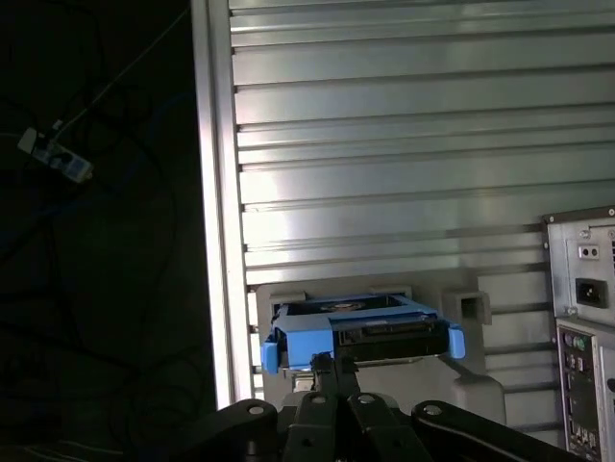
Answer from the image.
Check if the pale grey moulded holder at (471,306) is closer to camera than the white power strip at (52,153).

Yes.

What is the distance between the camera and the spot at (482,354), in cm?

37.1

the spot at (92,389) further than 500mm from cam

Yes.

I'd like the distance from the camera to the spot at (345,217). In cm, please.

37.7

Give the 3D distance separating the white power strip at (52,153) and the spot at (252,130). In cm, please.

106.9

